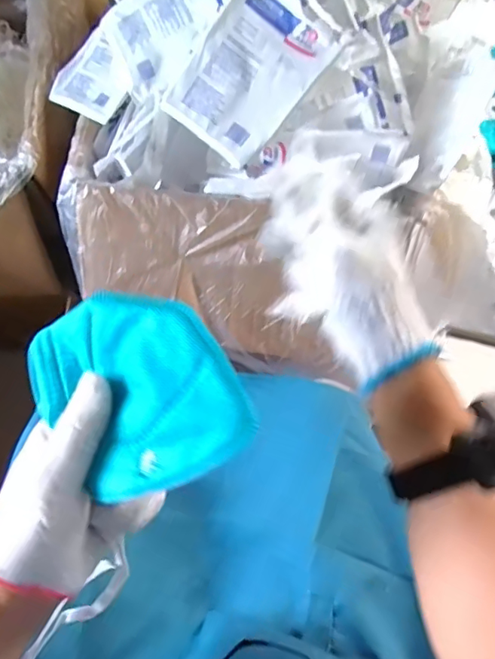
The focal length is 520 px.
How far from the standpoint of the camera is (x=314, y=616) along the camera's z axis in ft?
1.491

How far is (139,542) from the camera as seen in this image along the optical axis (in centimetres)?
49.1

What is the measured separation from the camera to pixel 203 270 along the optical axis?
63.7 centimetres

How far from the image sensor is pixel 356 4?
60.9cm

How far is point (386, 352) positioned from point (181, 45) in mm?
506

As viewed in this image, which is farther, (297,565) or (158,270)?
(158,270)

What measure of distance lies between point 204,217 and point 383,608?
44.0cm

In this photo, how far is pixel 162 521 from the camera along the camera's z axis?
50.4 centimetres

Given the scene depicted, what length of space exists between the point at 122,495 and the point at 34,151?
537 mm

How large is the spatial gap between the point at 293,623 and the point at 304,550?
6.2 cm

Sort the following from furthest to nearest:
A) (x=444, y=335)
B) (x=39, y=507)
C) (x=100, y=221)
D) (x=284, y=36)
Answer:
(x=444, y=335) > (x=100, y=221) > (x=284, y=36) > (x=39, y=507)

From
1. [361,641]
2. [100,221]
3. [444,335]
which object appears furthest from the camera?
[444,335]

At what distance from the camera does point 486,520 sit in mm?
277

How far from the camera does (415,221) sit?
591 mm

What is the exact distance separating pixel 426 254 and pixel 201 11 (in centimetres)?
39.8

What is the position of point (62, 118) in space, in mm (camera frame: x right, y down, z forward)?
(-258, -293, 724)

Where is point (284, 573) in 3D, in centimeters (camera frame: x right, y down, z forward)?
(3.5, 23.2, 48.9)

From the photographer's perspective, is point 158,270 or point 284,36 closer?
point 284,36

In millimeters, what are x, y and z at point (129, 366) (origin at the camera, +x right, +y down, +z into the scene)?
(-60, 19, 264)

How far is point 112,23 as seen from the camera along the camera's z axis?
0.653m

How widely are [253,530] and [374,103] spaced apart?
18.77 inches

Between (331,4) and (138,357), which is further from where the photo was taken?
(331,4)

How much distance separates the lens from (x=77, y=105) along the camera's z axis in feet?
2.247
